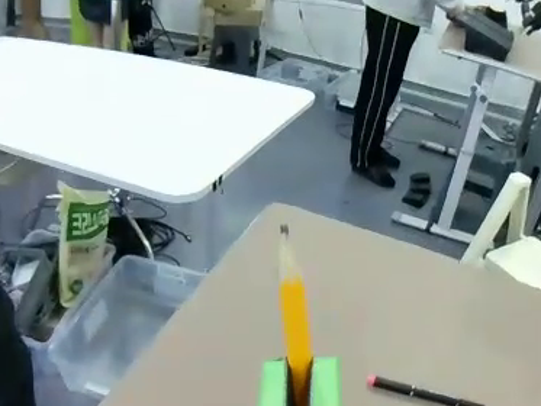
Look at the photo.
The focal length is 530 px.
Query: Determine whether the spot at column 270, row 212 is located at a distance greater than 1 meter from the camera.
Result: No.
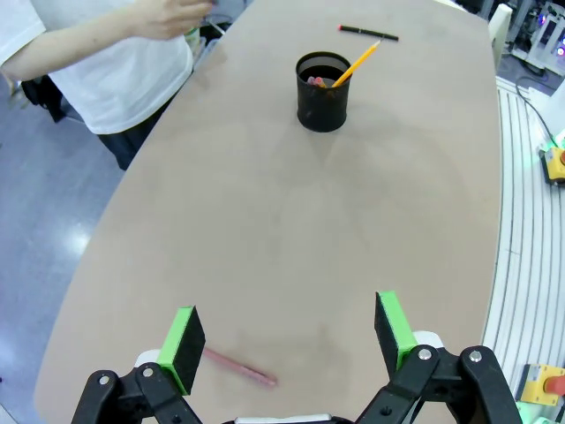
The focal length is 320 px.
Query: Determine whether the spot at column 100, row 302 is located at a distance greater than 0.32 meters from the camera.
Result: Yes.
